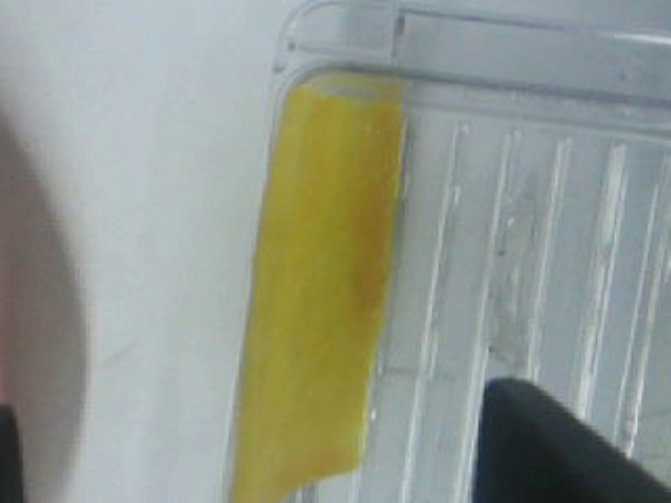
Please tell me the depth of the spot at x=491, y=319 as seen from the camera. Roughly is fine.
Its depth is about 0.24 m.
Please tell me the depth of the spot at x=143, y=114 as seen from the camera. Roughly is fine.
Its depth is about 0.23 m.
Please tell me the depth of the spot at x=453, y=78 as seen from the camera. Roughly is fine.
Its depth is about 0.18 m.
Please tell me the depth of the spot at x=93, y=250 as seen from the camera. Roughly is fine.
Its depth is about 0.23 m.
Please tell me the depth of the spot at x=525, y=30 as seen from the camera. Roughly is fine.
Its depth is about 0.19 m.
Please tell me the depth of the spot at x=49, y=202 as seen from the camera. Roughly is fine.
Its depth is about 0.23 m.
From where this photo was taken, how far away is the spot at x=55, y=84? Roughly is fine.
Depth: 0.23 m.
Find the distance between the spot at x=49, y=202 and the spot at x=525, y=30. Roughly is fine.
Somewhere around 0.11 m.
